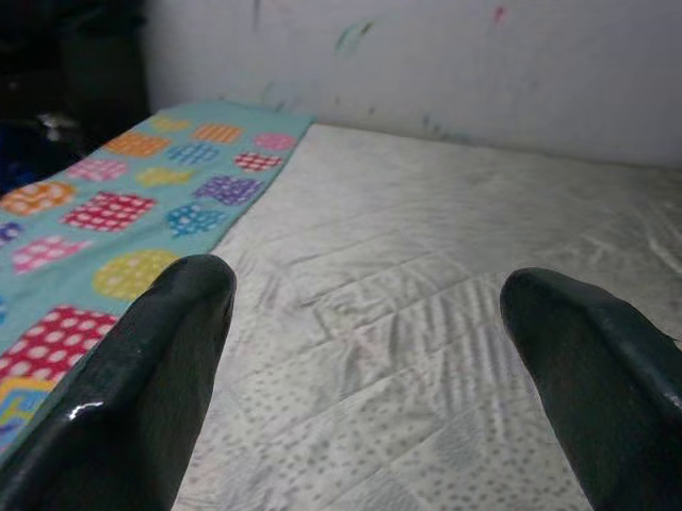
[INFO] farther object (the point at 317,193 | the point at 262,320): The point at 317,193
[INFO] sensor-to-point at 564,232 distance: 1.004 meters
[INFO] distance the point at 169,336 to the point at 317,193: 1.000 meters
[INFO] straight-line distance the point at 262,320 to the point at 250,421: 0.177 meters
